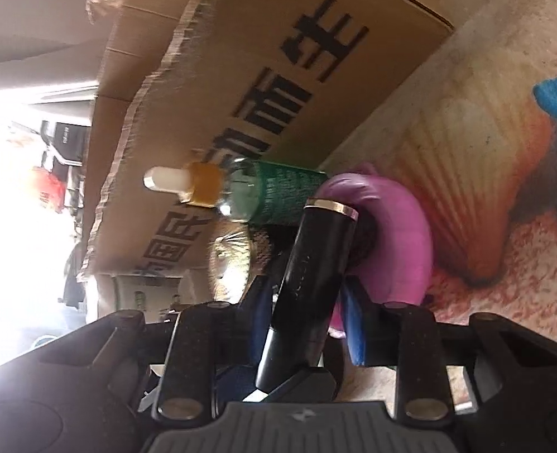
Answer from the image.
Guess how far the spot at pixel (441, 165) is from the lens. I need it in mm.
171 mm, roughly.

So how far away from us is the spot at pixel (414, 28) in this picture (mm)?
Its depth is about 158 mm.

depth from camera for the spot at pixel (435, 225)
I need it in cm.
Somewhere near 17 cm.

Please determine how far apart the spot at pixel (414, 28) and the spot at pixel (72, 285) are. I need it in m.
Approximately 2.05 m.

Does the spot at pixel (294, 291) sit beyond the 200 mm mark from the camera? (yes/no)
No

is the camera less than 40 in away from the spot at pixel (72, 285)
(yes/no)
No

